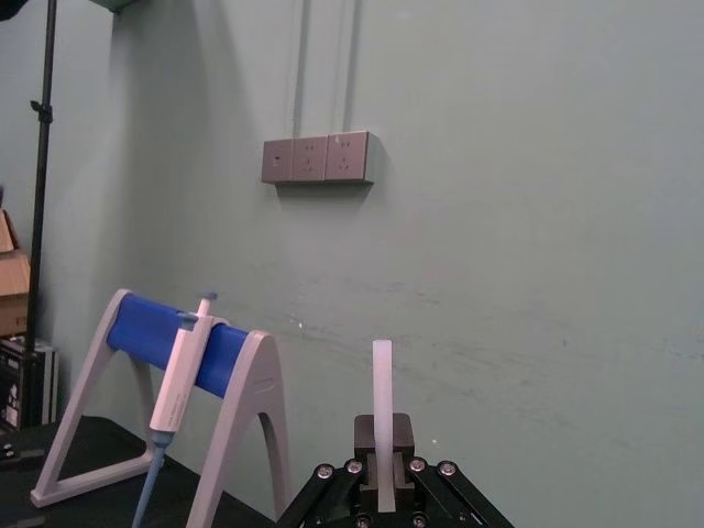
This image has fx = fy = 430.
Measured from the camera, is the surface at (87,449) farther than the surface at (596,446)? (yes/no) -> yes
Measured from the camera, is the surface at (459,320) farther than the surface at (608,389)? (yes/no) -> yes
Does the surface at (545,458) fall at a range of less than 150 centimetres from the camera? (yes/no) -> yes
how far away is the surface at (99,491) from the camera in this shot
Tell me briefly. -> 58.3 centimetres, roughly.
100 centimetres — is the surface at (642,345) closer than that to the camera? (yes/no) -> yes
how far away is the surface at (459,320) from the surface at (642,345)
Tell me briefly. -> Best guess: 25.0 centimetres.
